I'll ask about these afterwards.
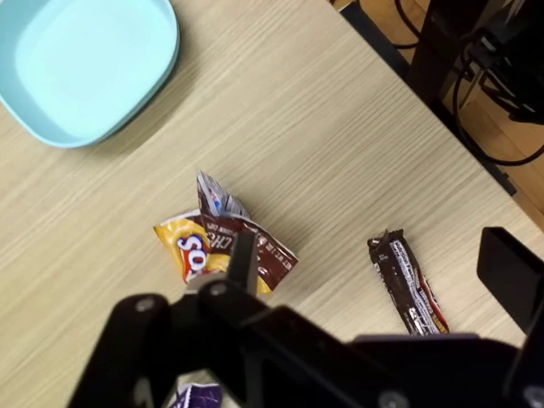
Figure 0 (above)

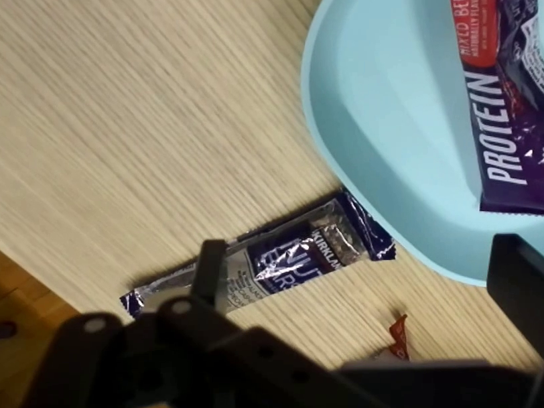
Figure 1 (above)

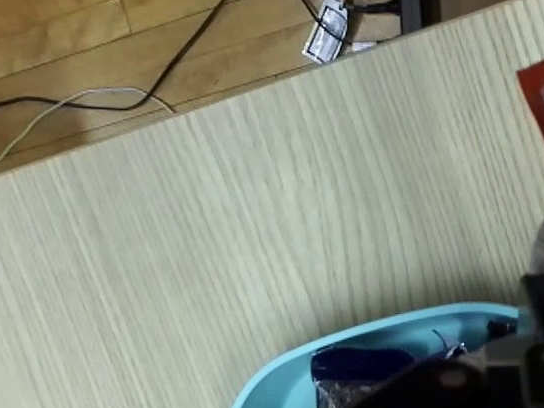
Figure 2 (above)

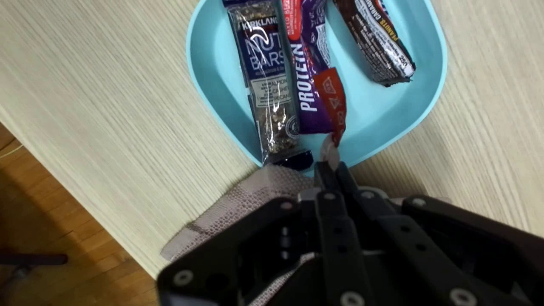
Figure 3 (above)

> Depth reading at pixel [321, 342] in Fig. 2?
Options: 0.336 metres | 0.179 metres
0.336 metres
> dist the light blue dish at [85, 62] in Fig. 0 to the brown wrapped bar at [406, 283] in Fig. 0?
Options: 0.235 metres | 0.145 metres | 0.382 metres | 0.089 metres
0.382 metres
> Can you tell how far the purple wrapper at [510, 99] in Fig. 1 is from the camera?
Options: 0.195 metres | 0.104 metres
0.195 metres
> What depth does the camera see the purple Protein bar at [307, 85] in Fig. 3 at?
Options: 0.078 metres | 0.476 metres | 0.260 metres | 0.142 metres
0.260 metres
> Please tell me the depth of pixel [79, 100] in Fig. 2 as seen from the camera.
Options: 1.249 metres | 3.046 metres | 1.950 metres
1.249 metres
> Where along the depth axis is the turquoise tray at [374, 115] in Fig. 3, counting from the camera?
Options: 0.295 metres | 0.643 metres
0.295 metres
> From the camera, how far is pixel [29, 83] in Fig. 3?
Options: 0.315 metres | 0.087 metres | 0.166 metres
0.315 metres
